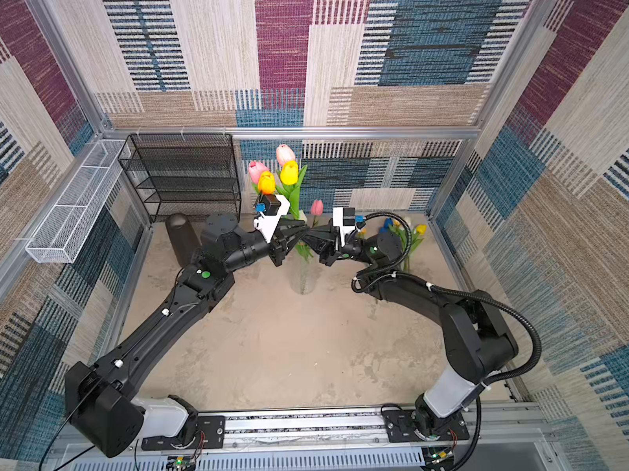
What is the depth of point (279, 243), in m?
0.59
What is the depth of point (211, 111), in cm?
93.1
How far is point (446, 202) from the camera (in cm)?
120.0
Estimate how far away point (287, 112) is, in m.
0.94
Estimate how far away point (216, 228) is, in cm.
51.8
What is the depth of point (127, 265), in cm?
111.6
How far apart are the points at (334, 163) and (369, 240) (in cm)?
53.2
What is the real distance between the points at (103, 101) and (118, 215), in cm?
37.3
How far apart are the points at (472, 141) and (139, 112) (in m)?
1.09
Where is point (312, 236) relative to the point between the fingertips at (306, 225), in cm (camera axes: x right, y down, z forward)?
1.8, 2.3, 3.5
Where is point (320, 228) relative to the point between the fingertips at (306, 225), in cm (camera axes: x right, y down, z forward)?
3.7, 0.4, 3.8
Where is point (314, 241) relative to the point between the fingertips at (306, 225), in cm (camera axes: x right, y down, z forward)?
2.7, 3.3, 7.3
